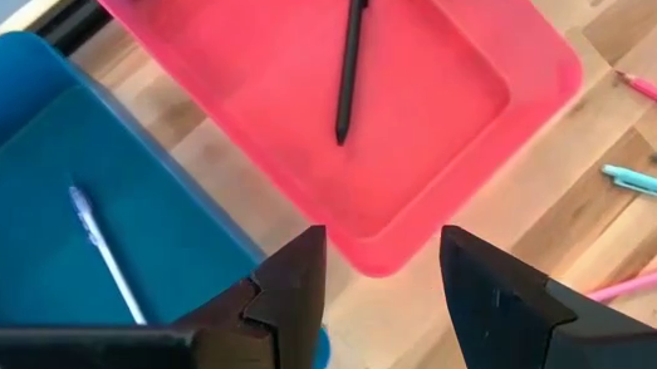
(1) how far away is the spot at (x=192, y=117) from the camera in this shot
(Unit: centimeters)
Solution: Depth: 29.6 centimeters.
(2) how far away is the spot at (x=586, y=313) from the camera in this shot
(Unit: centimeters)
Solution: Depth: 6.1 centimeters.
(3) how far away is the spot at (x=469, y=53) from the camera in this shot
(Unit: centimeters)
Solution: Depth: 30.1 centimeters.
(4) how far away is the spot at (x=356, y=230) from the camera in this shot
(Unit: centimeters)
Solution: Depth: 29.9 centimeters.
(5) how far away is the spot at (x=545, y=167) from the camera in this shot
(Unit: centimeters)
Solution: Depth: 30.2 centimeters.
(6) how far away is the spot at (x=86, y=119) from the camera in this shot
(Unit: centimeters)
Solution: Depth: 29.2 centimeters.
